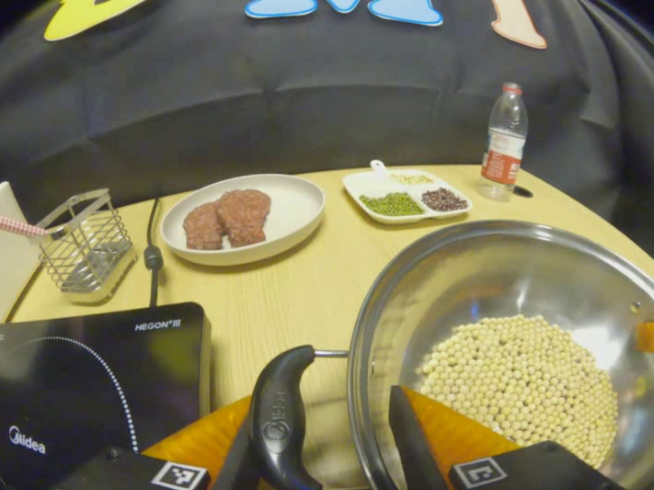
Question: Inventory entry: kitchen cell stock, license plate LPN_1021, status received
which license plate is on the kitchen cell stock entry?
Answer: The license plate on that entry is LPN_1021.

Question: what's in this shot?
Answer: A gripper over a wooden table with a steel pot of dried beans, a black cooktop, a dish of brown-red patties, a divided tray, a wire basket and a plastic bottle.

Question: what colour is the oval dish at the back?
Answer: The oval dish is white.

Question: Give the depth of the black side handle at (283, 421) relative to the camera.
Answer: 9.3 centimeters

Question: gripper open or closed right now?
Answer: Open, jaws apart

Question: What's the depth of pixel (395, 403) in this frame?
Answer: 11.6 centimeters

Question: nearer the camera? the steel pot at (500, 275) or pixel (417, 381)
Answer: pixel (417, 381)

